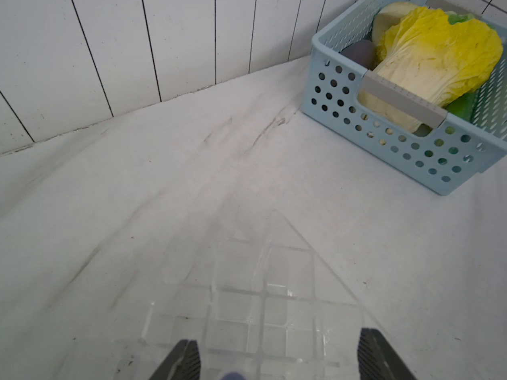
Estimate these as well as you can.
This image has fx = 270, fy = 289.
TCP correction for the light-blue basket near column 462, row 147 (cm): right by 17.9 and up by 1.4
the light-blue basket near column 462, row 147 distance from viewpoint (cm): 24.4
